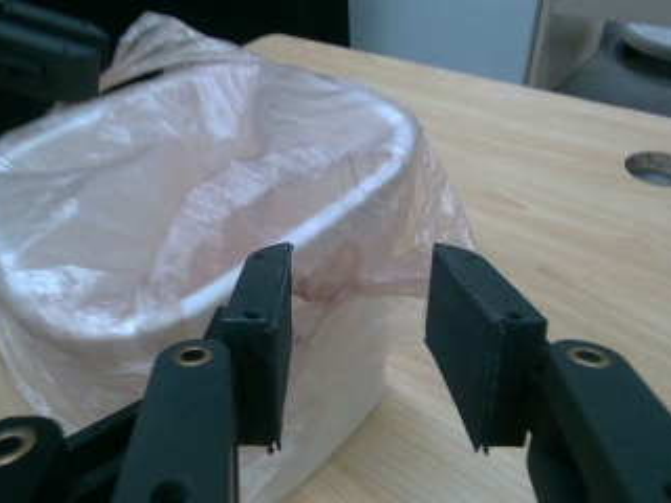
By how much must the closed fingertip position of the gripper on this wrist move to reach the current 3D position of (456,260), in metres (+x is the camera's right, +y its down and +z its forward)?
(0.019, -0.005, -0.019)

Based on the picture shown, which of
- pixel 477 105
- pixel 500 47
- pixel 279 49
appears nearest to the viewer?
pixel 477 105

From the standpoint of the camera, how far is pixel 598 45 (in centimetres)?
184.7

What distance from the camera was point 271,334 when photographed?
71 millimetres

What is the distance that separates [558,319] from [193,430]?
268 millimetres

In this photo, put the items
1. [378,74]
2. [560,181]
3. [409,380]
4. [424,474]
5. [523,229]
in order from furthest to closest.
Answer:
[378,74], [560,181], [523,229], [409,380], [424,474]

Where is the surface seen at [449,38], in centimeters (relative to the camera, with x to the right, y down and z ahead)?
(39.9, -74.5, 160.0)

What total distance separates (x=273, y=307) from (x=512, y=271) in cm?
26.4

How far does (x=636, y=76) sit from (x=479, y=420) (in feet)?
6.732

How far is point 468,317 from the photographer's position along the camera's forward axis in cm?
8.0

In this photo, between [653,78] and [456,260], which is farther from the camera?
[653,78]

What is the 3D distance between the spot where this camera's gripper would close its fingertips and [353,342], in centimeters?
8.0

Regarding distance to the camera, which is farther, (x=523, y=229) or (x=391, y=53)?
(x=391, y=53)

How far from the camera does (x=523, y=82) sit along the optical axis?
153.9 centimetres

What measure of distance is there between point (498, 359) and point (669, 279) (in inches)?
11.13

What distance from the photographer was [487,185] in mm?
376

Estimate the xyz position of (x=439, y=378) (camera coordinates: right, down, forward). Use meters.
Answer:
(0.058, 0.071, 0.255)

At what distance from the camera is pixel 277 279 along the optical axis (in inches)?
3.34

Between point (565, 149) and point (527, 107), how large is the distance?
0.081 metres

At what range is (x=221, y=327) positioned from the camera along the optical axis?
7.2 cm

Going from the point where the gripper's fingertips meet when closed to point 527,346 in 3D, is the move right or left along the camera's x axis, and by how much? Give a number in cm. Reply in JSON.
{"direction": "right", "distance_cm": 2.5}

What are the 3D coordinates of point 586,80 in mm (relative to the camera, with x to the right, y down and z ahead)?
(931, -636, 1712)

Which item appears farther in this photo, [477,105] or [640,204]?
[477,105]

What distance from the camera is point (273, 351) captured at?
72mm

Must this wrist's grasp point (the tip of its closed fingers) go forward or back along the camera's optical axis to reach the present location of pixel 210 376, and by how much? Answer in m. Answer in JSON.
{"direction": "back", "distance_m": 0.050}

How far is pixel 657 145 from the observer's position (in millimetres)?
391

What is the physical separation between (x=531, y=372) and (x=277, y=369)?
0.040m
